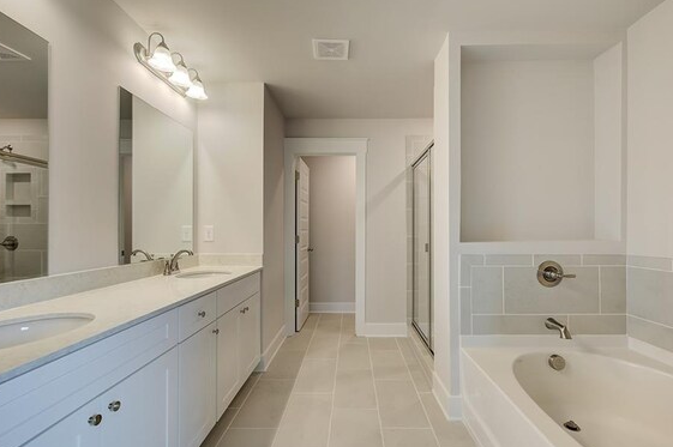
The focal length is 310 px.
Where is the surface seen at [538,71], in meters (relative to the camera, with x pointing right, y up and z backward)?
(1.32, 0.99, -1.98)

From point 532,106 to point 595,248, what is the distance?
0.97 meters

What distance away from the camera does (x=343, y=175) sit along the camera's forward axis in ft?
14.1

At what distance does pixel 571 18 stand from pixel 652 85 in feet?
1.84

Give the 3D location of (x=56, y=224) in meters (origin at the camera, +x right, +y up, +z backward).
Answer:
(-1.17, -0.01, -1.33)

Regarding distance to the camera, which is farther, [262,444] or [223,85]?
[223,85]

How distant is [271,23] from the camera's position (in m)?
1.77

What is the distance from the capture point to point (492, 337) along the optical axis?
69.8 inches

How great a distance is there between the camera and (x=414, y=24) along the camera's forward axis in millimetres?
1740

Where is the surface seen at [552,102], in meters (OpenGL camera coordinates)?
(1.41, 0.79, -1.98)

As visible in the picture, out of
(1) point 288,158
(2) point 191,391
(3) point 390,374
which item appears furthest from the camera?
(1) point 288,158

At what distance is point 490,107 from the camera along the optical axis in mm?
1995

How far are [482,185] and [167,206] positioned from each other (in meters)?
2.12

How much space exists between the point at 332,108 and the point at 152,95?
1533 mm

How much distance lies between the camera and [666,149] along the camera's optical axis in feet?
5.00

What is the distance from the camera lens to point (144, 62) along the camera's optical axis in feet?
6.23

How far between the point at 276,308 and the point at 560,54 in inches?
112

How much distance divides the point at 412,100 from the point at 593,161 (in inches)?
57.7

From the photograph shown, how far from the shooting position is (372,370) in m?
2.40

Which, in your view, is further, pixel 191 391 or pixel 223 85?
pixel 223 85

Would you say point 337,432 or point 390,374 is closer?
point 337,432

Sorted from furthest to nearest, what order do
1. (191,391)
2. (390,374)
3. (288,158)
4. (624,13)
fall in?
(288,158), (390,374), (624,13), (191,391)

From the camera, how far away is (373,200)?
3.25 m
